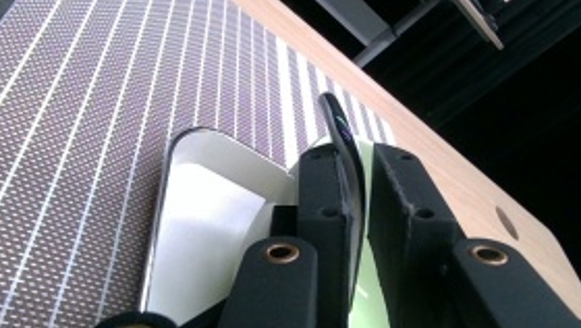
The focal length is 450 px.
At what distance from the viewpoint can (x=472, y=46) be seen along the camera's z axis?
2467 millimetres

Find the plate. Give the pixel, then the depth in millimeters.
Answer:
(198, 235), 191 millimeters

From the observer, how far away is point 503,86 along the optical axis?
5.151ft

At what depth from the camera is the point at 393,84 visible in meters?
2.683

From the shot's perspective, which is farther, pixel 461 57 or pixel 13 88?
pixel 461 57

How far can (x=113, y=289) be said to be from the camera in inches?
6.08

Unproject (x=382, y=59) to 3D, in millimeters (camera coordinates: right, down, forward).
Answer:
(540, -611, 2587)

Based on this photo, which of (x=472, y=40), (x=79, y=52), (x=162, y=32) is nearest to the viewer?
(x=79, y=52)

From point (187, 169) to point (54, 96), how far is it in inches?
2.37

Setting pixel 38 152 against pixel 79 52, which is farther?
pixel 79 52

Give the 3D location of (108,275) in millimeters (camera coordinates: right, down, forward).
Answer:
(-61, 37, 156)

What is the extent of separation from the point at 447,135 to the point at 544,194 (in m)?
0.418

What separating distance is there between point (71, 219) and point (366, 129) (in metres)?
0.284

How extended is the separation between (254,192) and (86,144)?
82mm

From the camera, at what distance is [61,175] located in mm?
164

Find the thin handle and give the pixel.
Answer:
(343, 129)

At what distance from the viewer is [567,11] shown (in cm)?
226.2

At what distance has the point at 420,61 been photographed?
2.564 metres

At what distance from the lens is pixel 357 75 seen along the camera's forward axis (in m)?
0.464
